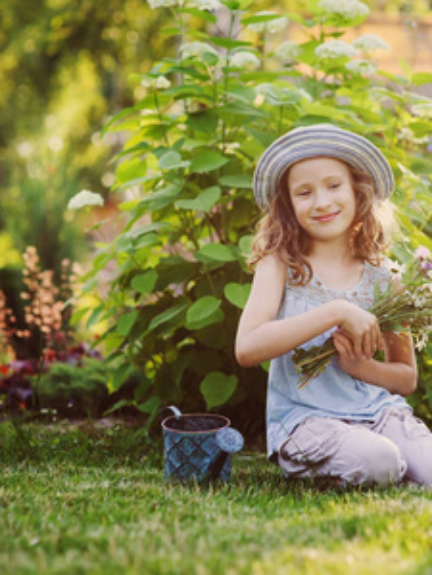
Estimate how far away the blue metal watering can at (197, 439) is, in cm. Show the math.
Endpoints: (162, 444), (243, 444)
True size ≈ 29.6 cm
Apparent size = 243 - 162 = 81 px
Focal length ≈ 930 px
Distance from the camera = focal length × true size / apparent size = 930 × 29.6 / 81 = 339.9 cm
